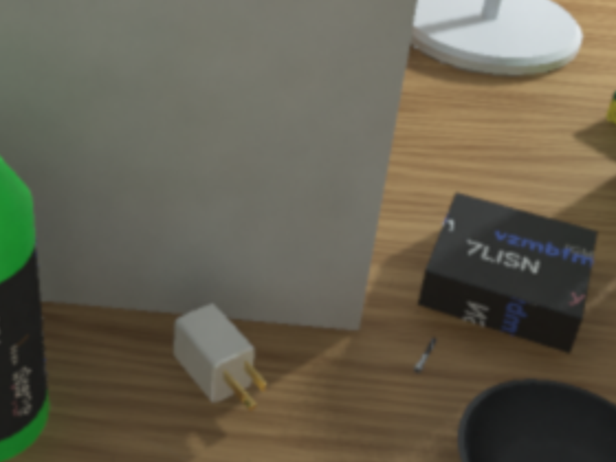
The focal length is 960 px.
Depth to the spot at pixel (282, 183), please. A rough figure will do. 49 centimetres
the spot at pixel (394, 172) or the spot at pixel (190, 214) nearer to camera the spot at pixel (190, 214)
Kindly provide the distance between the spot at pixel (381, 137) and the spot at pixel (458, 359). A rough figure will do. 14 centimetres
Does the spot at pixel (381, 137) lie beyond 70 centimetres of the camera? no
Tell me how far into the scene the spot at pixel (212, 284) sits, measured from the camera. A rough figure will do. 53 centimetres
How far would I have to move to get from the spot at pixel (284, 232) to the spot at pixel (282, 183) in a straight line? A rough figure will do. 3 centimetres
